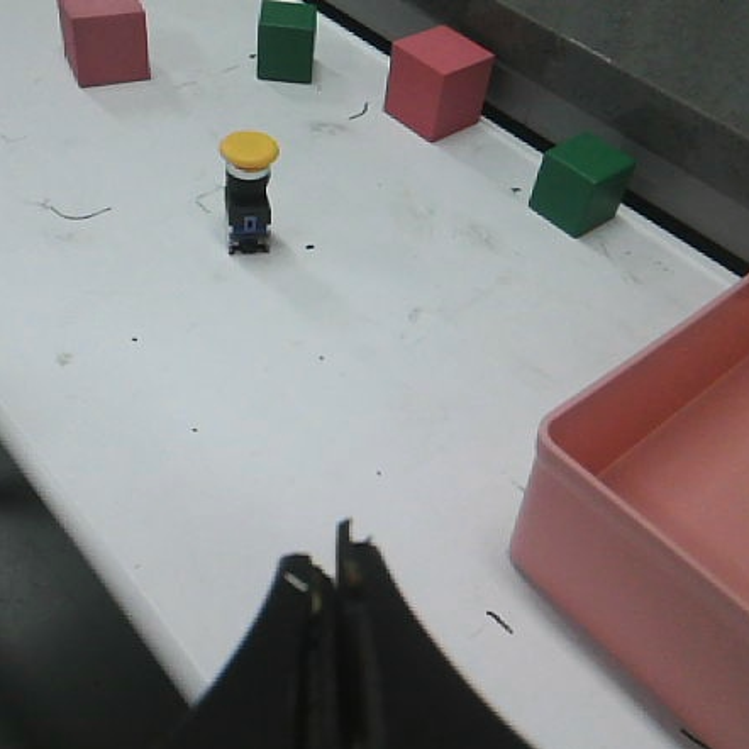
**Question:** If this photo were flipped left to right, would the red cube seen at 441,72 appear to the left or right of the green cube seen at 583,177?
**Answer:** Right.

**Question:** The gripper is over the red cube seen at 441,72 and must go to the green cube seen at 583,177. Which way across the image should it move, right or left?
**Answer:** Right.

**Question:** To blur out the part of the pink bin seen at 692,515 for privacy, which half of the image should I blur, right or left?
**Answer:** Right.

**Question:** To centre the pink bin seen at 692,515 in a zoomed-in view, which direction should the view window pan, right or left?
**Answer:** Right.

